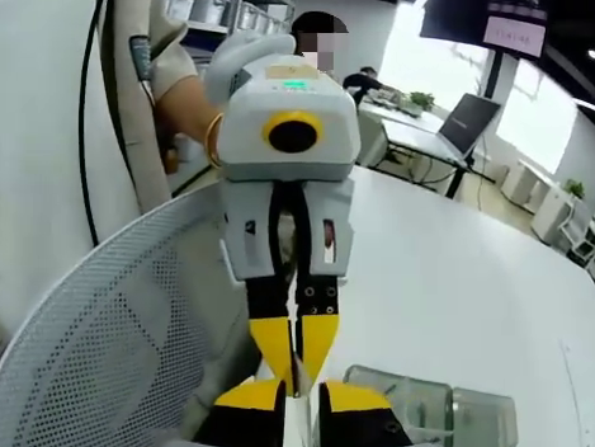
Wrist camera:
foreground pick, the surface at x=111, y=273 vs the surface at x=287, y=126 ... surface at x=287, y=126
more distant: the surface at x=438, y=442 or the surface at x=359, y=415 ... surface at x=438, y=442
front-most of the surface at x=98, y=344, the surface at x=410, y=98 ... surface at x=98, y=344
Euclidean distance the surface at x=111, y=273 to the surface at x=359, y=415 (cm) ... 17.7
